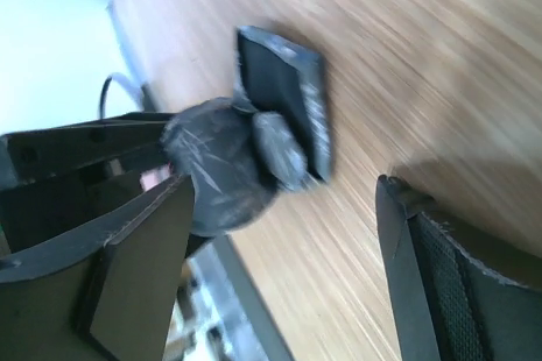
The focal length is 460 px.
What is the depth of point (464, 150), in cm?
11.3
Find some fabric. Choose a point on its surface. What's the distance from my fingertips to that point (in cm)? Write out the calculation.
Where the fingertips would meet: pixel (282, 182), depth ≈ 14.9 cm
Fabric: pixel (208, 140), depth ≈ 20.7 cm
Ahead = object depth − fingertip depth = 20.7 − 14.9 = 5.8 cm
Right of the fingertips ≈ -3.5 cm
Down from the fingertips ≈ -1.2 cm
Straight-line distance = √(ahead² + right² + down²) = √(5.8² + (-3.5)² + (-1.2)²) = 6.9 cm
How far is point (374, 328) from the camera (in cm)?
20.6
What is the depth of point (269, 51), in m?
0.179
